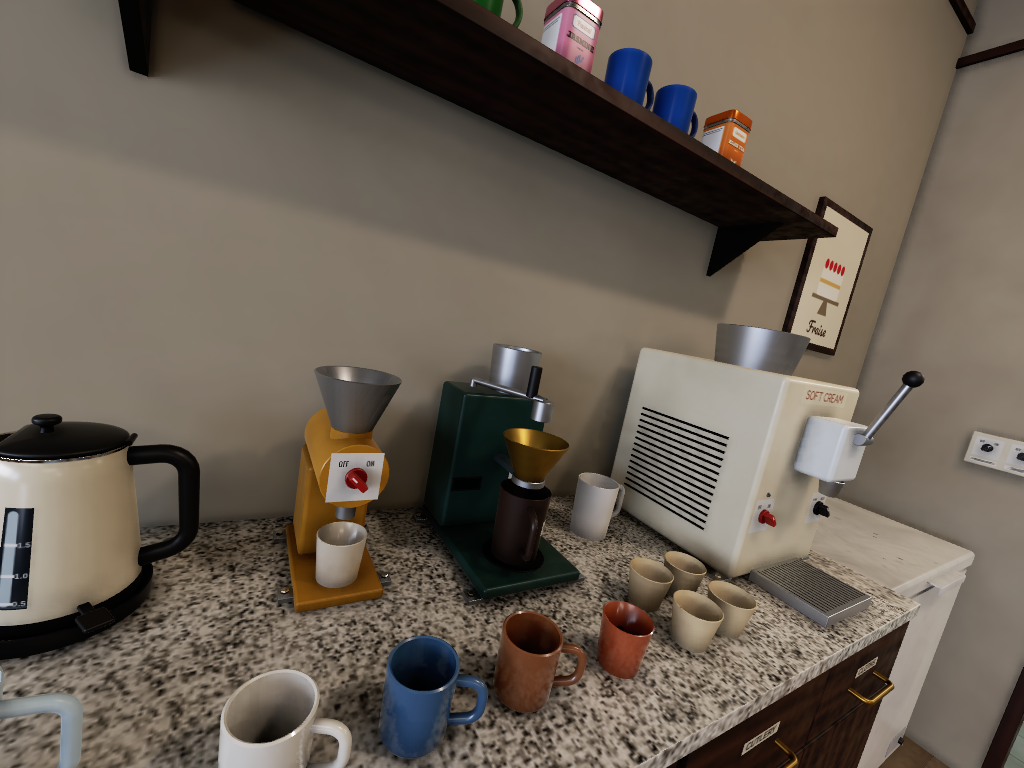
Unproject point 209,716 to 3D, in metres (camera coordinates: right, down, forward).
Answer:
(-0.307, 0.337, 0.434)

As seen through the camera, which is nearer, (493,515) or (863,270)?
(493,515)

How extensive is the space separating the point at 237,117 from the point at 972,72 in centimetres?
265.9

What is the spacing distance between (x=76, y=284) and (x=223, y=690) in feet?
1.902

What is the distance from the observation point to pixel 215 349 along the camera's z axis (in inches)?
27.73

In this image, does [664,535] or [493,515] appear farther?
[664,535]

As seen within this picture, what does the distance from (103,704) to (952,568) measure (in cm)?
207.4

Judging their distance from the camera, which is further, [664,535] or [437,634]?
[664,535]

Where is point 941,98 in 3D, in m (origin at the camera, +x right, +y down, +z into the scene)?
(1.769, -1.176, 1.760)

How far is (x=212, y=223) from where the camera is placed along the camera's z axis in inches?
26.21

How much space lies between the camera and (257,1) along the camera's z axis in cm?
60.9

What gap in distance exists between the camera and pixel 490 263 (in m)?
0.916

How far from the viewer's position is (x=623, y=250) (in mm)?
1093

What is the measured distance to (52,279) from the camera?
59.2 cm

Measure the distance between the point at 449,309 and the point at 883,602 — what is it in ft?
3.710

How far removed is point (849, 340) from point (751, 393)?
1378 mm

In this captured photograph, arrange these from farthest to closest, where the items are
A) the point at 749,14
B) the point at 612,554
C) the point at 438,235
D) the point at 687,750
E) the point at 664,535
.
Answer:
the point at 749,14 > the point at 664,535 > the point at 612,554 > the point at 438,235 > the point at 687,750

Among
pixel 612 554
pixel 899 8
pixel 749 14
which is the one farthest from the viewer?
pixel 899 8

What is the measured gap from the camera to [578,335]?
1082 millimetres

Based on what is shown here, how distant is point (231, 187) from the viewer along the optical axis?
66.7 centimetres

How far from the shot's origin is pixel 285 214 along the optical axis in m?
0.711

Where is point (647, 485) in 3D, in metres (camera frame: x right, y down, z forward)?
(0.339, 0.254, 1.071)

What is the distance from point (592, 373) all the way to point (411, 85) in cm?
74.0
